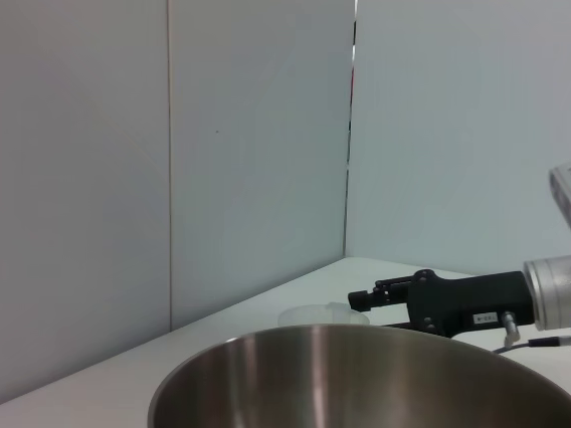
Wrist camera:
Question: distance camera pixel column 79, row 236
(Unit: cm) Number only.
Answer: 54.9

Question: Pixel column 551, row 218: how much farther than pixel column 481, row 400 (cm)? Number only.
Answer: 44.3

Question: closer one? pixel column 7, row 282 / pixel column 186, row 81
Answer: pixel column 7, row 282

